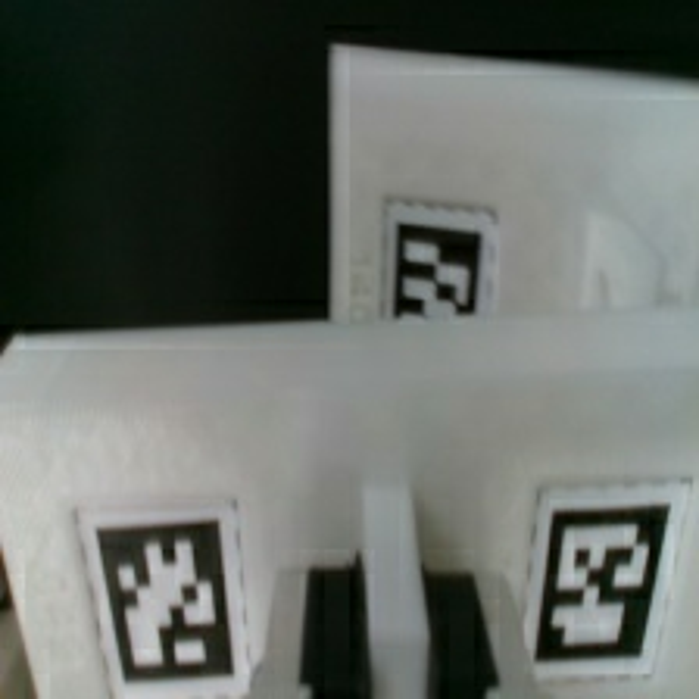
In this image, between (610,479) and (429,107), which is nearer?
(610,479)

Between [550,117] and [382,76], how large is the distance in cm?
3.8

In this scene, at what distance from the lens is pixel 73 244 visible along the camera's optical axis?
0.419 ft

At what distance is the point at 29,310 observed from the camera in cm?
13.1

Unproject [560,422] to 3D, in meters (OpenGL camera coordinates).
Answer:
(0.031, -0.007, -0.073)

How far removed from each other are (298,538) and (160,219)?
72mm

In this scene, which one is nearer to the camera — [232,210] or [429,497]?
[429,497]

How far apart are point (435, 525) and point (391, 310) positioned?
0.151 feet

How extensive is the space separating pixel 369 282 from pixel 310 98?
29mm

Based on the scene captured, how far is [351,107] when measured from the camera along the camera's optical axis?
0.361ft

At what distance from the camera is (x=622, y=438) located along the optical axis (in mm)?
74

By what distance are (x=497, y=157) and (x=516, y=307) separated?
0.021m

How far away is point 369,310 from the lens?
0.119 meters

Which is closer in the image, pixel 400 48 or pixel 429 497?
pixel 429 497

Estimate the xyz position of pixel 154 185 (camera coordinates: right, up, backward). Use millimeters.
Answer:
(-50, 22, -125)

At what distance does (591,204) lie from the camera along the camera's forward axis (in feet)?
0.373

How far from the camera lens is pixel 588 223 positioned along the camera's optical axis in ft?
0.375

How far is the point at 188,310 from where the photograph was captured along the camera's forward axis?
0.432ft

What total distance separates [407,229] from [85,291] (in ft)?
0.278

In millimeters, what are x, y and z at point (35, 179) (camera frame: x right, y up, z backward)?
(-80, 23, -124)

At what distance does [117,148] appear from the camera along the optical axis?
123 mm
